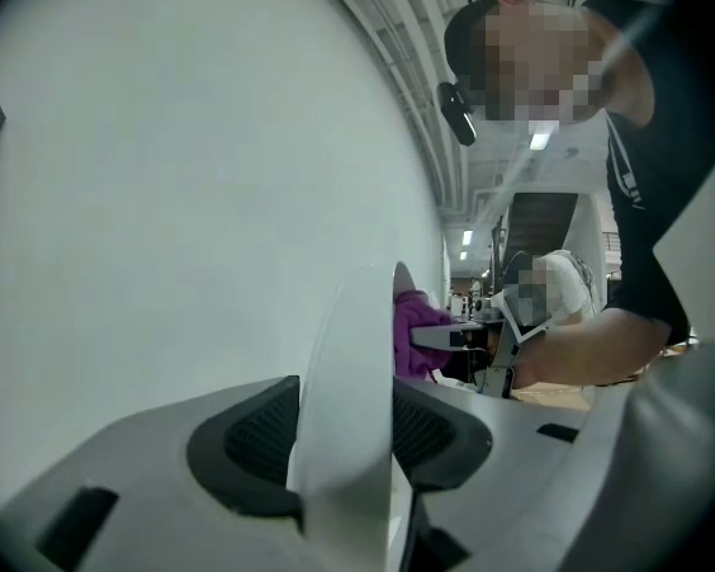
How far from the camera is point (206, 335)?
0.220 m

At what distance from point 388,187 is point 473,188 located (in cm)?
239.4

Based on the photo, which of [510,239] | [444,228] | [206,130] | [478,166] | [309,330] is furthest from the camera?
[444,228]

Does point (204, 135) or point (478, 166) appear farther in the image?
point (478, 166)

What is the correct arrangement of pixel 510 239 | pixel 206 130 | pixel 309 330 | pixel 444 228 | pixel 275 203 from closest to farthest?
pixel 206 130 → pixel 275 203 → pixel 309 330 → pixel 510 239 → pixel 444 228

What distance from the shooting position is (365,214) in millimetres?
674

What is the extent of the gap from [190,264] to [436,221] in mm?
3256

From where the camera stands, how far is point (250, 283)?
0.290 meters

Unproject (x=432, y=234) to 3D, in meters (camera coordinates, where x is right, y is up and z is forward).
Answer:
(0.995, 0.678, 2.414)

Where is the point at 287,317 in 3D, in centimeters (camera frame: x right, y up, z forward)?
(-14.0, -6.4, 36.4)

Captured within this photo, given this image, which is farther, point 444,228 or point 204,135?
point 444,228

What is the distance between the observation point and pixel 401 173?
3.705 ft

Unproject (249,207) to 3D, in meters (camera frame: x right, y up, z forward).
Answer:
(-0.180, 0.133, 0.278)

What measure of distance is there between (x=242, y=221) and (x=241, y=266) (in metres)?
0.076

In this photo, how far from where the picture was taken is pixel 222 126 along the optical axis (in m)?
0.209

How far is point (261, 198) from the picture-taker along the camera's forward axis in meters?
0.299

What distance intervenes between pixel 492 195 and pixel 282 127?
3344mm

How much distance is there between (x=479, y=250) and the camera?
5.258m

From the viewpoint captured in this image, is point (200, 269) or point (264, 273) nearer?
point (200, 269)

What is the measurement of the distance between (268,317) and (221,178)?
0.814ft

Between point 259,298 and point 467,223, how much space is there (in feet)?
14.436

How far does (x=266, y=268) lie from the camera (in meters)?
0.319

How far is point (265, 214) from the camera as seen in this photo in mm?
310
